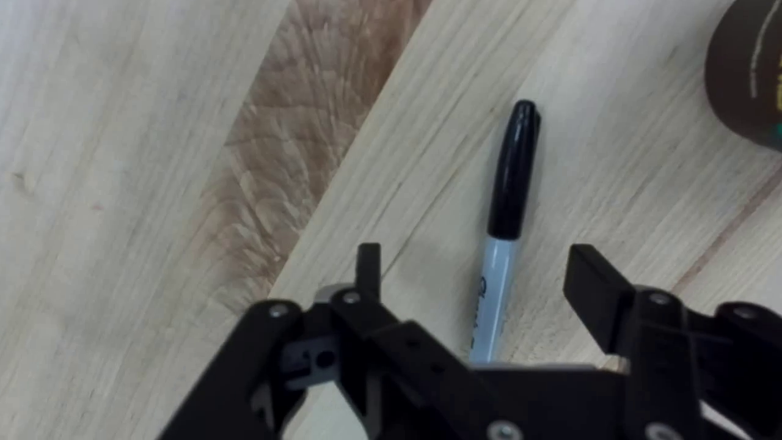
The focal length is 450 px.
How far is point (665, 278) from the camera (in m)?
0.184
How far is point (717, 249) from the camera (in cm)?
18.0
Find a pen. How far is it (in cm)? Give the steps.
Location: (517, 153)
Opposite edges: (487, 229), (520, 235)
Size in the image = √((520 − 487)² + (235 − 229)²) = 34 px
Real size ≈ 1.2 cm
Depth = focal length × real size ÷ size in the image = 450 × 1.2 ÷ 34 = 15.9 cm
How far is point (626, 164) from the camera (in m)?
0.171
